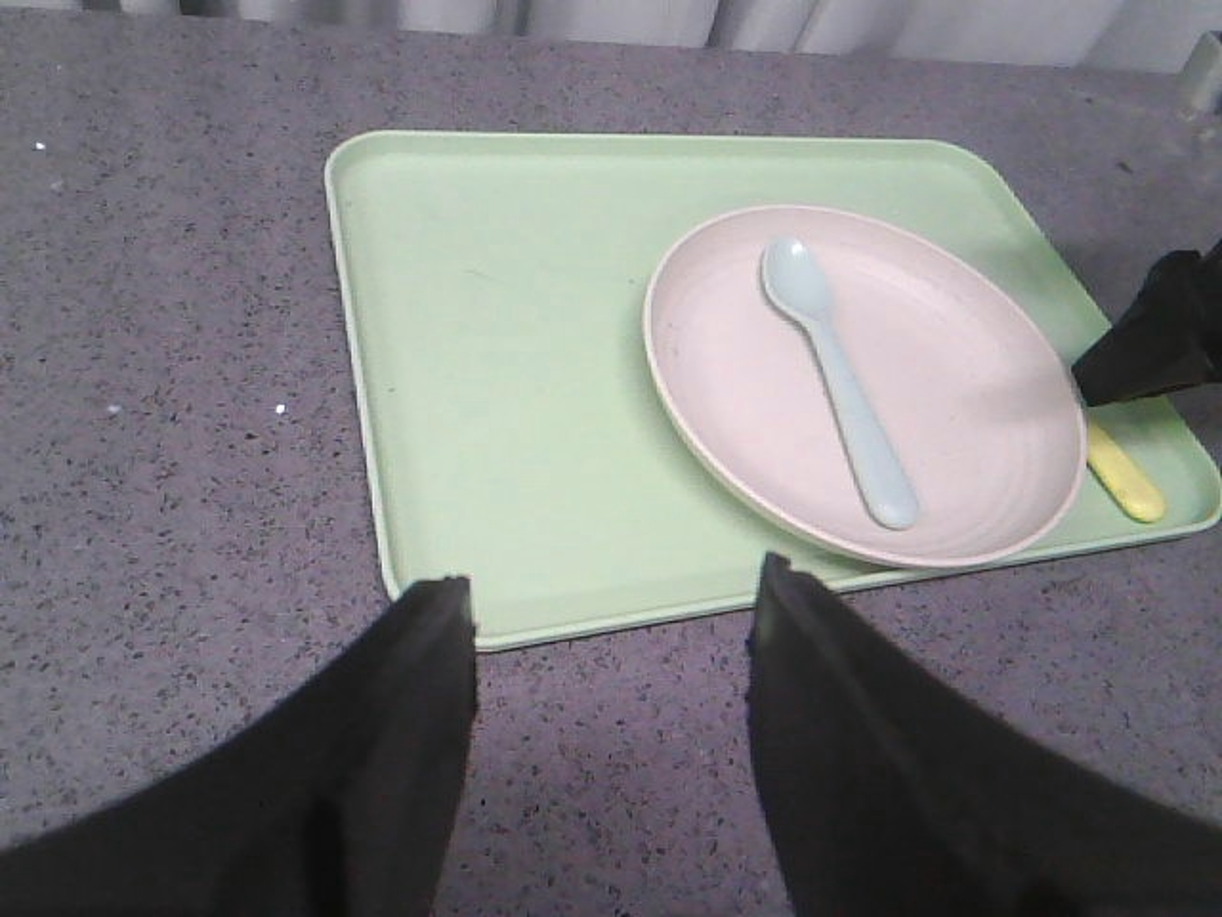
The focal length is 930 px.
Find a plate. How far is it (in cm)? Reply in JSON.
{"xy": [974, 396], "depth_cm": 43.7}
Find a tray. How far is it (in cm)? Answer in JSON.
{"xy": [531, 469], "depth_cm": 36.6}
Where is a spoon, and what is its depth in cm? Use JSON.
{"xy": [795, 281], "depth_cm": 44.8}
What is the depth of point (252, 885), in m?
0.062
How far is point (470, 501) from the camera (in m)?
0.351
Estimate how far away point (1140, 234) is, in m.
0.568
